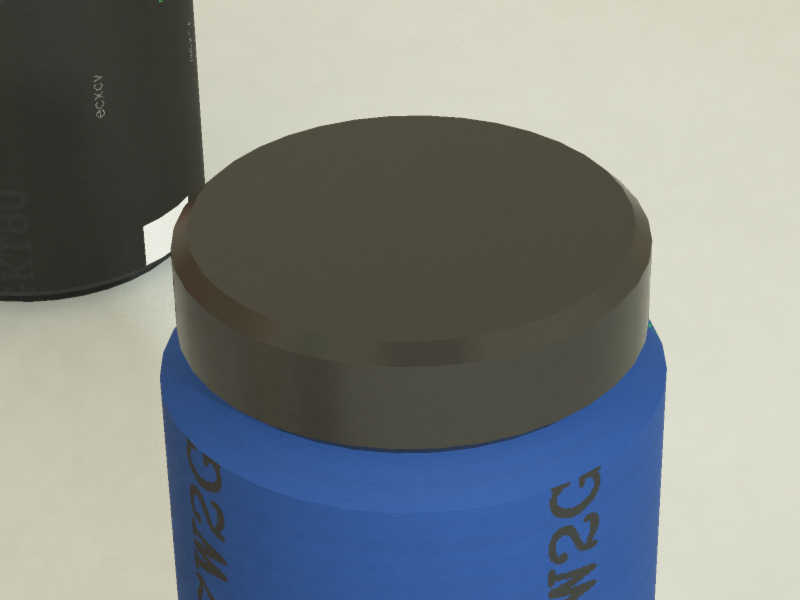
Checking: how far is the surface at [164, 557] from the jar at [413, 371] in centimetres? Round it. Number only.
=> 20
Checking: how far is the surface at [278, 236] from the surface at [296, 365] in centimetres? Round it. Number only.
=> 2
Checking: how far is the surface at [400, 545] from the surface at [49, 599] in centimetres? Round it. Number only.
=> 18
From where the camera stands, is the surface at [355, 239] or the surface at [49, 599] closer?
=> surface at [355, 239]
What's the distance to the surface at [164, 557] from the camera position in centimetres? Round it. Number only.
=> 45
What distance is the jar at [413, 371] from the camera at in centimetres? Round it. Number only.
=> 26
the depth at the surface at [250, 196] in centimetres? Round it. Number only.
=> 29
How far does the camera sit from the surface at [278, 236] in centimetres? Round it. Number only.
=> 28
